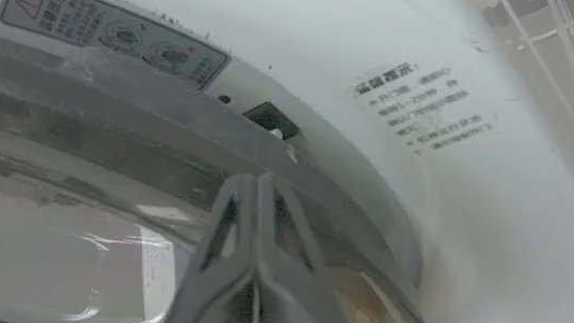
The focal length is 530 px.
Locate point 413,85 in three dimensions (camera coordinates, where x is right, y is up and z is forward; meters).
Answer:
(0.038, 0.023, 0.164)

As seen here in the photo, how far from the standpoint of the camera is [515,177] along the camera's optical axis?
19.4cm

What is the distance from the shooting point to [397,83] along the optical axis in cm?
16.3

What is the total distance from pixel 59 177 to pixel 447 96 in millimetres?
115

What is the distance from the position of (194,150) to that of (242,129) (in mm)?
20

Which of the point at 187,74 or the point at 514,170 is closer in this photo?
the point at 187,74

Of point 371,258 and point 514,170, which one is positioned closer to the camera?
point 371,258

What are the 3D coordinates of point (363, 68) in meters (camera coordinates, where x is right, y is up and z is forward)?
(0.022, 0.028, 0.159)

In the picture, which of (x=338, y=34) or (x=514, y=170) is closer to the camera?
(x=338, y=34)

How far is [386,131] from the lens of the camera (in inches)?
7.14

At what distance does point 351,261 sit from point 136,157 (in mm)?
74

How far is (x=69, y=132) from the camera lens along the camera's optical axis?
0.12m

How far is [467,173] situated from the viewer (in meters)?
0.20

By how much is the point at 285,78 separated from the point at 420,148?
0.181 ft

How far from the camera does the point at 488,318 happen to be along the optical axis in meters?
0.31

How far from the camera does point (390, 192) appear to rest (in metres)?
0.21

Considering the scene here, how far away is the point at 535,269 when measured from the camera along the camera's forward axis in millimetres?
249

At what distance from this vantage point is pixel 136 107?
128mm

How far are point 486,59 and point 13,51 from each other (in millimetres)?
126

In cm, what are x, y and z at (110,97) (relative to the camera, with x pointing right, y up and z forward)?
(-4.3, 1.6, 12.6)

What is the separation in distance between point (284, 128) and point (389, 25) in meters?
0.05
